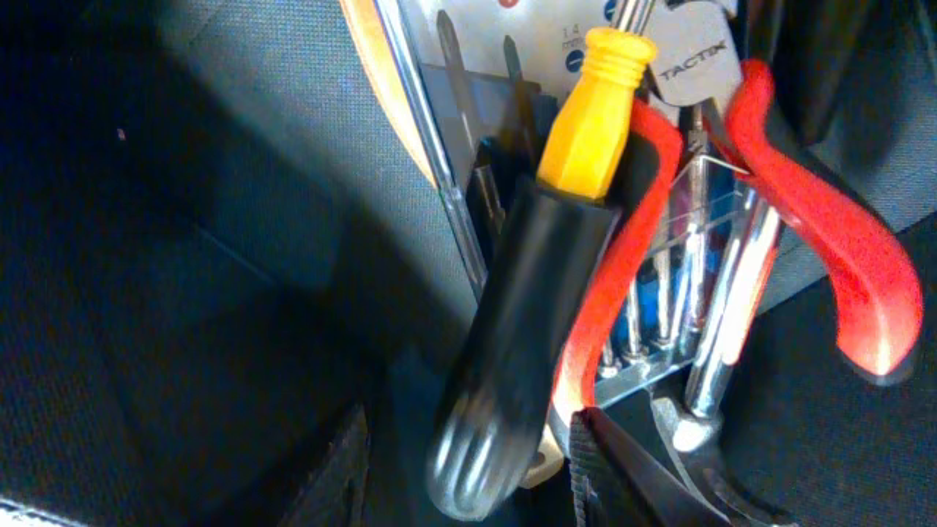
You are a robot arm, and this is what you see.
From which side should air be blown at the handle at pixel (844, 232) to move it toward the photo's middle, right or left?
Right
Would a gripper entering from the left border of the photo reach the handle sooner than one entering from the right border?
No
